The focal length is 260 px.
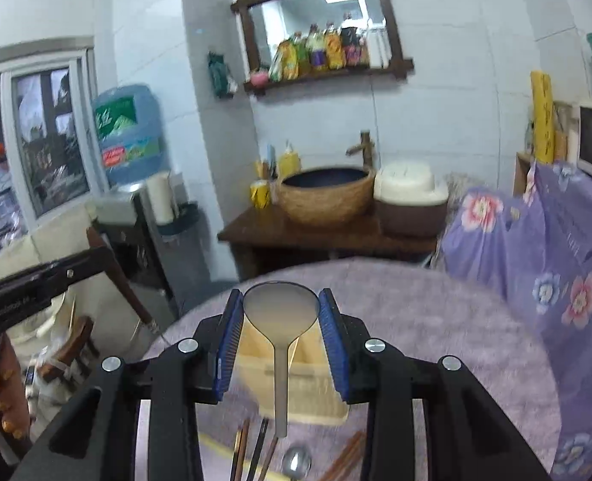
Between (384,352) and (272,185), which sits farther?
(272,185)

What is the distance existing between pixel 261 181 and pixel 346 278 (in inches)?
30.21

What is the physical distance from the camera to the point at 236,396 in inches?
14.42

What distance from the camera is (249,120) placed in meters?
1.17

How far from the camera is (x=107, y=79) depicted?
0.83 m

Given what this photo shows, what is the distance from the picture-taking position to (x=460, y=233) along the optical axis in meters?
0.67

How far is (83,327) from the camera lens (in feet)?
1.62

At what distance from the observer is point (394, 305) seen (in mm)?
503

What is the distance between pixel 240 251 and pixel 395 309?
67.9 cm

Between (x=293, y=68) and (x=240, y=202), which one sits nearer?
(x=293, y=68)

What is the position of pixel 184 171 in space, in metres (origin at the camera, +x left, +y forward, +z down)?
(0.457, 0.985, -0.283)

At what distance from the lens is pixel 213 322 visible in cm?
9.7

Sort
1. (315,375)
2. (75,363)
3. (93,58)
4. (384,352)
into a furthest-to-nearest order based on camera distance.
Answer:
(93,58)
(75,363)
(315,375)
(384,352)

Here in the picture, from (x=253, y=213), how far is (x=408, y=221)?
2.210 feet

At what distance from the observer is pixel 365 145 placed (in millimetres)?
1003

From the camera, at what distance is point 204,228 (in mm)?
1089

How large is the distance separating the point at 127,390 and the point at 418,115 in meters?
1.20

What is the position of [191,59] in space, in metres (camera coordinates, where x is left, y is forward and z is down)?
(0.383, 0.751, -0.678)

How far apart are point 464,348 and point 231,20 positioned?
1500mm

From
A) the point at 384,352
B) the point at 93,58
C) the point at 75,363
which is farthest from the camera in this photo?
the point at 93,58

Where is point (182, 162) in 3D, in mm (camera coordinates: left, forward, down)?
(460, 967, -316)

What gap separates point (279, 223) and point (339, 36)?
0.82 m

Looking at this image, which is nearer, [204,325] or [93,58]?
[204,325]
